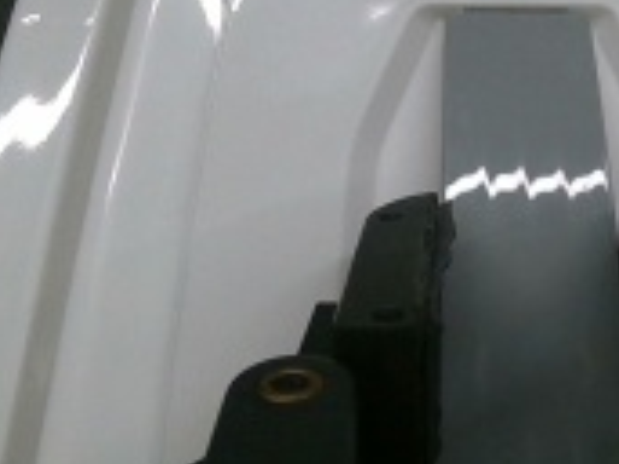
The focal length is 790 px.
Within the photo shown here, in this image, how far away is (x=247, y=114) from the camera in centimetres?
12.1

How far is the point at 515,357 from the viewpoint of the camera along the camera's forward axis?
0.09 m

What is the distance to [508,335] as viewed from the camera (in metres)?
0.09

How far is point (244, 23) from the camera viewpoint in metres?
0.13

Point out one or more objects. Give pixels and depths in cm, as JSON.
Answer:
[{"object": "white glossy plastic lid", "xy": [153, 241], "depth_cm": 11.1}, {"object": "grey flat handle strip", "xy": [523, 132], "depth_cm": 10.2}]

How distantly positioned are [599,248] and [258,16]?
7.0cm

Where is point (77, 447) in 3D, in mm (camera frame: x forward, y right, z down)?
(103, -27, 26)

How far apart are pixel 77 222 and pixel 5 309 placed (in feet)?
0.05

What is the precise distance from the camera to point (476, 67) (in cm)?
10.9

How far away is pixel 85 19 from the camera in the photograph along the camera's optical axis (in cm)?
12.9

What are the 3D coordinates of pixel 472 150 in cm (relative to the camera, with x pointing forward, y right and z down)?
(10.1, 2.1, -1.1)

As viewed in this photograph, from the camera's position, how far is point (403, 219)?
0.306 ft

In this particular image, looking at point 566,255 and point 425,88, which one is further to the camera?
point 425,88

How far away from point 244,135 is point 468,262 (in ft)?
0.13

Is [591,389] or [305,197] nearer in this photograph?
[591,389]

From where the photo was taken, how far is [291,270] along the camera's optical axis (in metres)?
0.10
